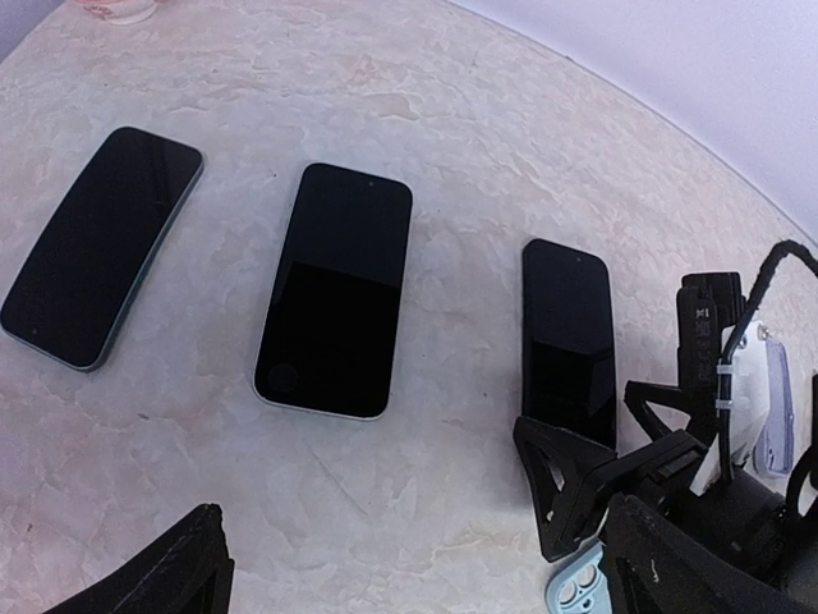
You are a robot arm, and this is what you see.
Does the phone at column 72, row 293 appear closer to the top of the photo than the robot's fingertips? Yes.
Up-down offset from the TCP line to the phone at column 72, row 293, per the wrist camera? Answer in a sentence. In gripper coordinates, the vertical delta from the gripper's pointing axis to the phone at column 72, row 293 is 1.1 centimeters up.
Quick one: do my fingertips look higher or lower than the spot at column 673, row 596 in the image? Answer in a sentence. In the image, the fingertips appear higher than the spot at column 673, row 596.
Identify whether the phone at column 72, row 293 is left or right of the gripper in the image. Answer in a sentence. To grasp the phone at column 72, row 293, the jaws have to slide left.
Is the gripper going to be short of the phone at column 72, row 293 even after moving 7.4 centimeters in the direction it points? Yes
